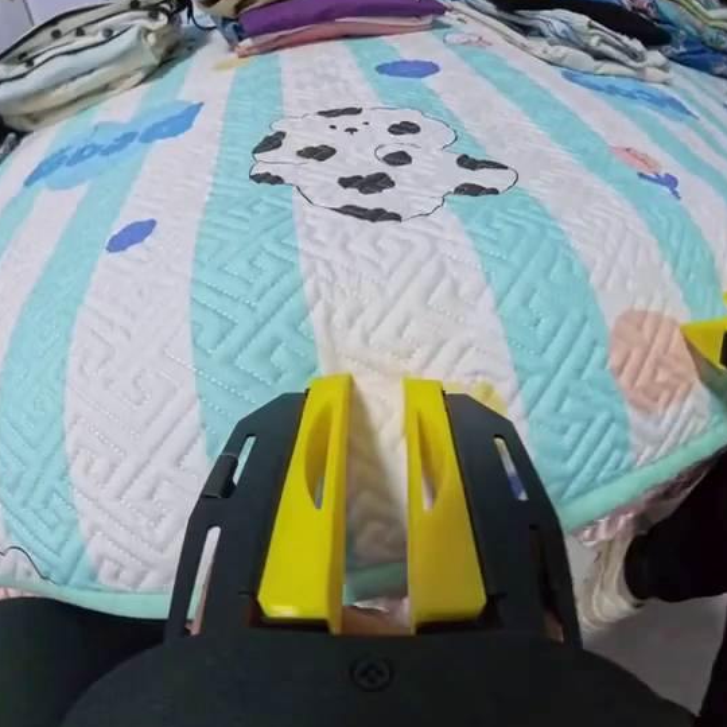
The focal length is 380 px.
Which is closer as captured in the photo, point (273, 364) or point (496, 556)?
point (496, 556)

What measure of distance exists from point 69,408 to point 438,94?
447 mm

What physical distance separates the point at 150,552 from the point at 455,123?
1.345 feet

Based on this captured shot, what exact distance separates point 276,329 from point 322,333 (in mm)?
25

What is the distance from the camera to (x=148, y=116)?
390mm

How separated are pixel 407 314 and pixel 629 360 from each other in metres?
0.131

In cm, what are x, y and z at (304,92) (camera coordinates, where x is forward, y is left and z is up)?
(37.2, 7.1, 31.3)

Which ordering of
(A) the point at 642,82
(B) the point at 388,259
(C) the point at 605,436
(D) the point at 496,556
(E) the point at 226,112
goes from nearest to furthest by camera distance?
(D) the point at 496,556 → (C) the point at 605,436 → (B) the point at 388,259 → (E) the point at 226,112 → (A) the point at 642,82

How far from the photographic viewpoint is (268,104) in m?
0.359

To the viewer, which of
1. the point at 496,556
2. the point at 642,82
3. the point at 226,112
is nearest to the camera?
the point at 496,556

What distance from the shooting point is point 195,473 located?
0.157 metres

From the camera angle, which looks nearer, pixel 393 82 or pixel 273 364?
pixel 273 364

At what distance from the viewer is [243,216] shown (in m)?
0.247

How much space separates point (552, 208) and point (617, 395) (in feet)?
0.480

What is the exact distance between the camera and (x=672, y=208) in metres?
0.245

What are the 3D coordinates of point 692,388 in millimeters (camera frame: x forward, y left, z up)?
(173, -197, -13)

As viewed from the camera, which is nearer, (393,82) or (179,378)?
(179,378)

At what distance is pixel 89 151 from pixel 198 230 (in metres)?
0.316

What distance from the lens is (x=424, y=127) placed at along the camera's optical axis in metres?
0.317

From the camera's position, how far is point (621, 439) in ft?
0.534

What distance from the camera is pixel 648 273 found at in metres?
0.210

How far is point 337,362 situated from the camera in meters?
0.182

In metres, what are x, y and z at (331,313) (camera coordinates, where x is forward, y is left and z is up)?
(0.198, 0.017, 0.027)
